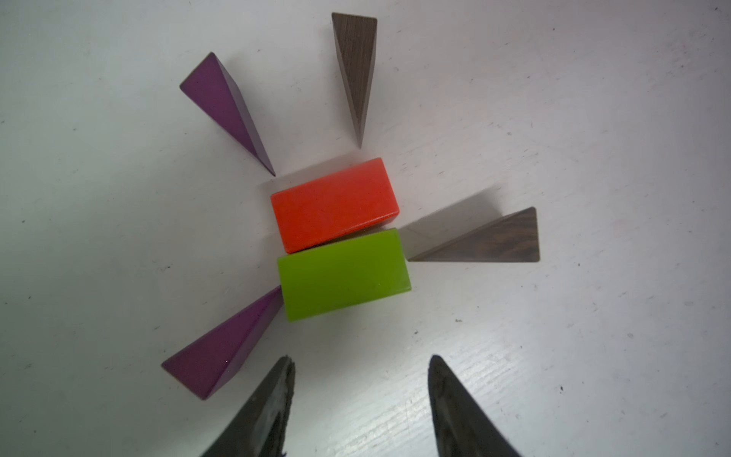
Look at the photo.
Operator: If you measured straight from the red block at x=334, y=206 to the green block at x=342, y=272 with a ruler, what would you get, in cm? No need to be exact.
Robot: 3 cm.
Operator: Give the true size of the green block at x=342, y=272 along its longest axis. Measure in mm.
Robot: 60 mm.
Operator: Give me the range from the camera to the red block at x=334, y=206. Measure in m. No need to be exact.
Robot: 0.13 m.
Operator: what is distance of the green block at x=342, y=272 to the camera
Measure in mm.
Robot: 122 mm.
